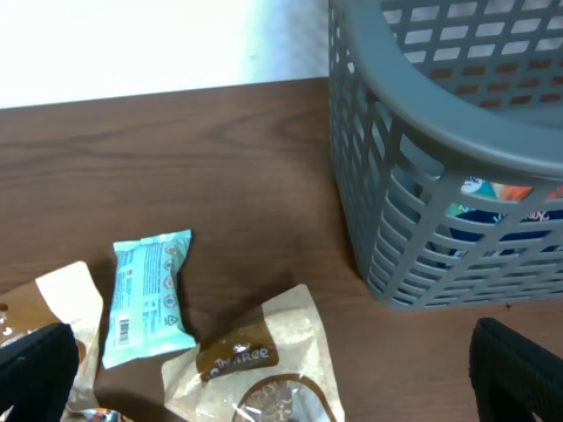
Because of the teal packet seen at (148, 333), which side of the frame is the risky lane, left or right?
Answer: left
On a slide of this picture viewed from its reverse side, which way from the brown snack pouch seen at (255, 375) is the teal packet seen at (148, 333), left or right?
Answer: right
